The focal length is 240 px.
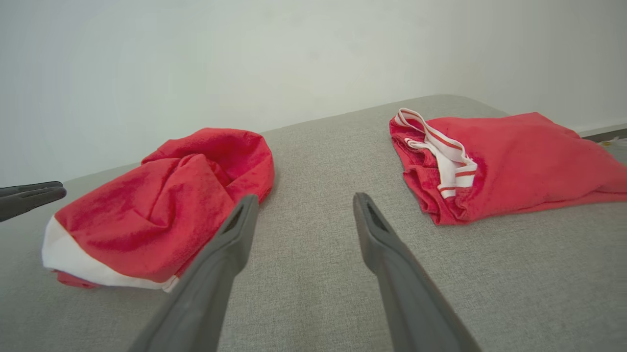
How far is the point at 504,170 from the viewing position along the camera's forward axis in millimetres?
215

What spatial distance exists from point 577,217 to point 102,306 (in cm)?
44.6

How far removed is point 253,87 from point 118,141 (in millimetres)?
424

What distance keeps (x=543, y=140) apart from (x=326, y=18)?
502 mm

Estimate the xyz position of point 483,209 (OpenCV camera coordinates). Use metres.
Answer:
(0.144, 0.013, 0.199)

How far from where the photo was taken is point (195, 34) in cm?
53.4

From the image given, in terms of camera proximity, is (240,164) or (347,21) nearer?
(240,164)

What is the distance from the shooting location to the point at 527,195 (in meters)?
0.202

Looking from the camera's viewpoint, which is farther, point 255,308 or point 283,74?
point 283,74

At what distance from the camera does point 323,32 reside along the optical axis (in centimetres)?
54.8

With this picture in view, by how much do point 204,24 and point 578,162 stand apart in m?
0.691

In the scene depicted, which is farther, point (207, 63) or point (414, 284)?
point (207, 63)

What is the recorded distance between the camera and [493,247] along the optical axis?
194mm

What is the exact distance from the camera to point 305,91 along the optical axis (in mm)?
619

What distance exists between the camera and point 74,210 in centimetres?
17.6

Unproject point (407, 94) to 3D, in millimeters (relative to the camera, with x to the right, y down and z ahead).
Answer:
(251, -271, 636)

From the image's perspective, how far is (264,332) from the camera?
0.179 meters

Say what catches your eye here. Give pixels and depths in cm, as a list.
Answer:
- garment (162, 209): 19.6 cm
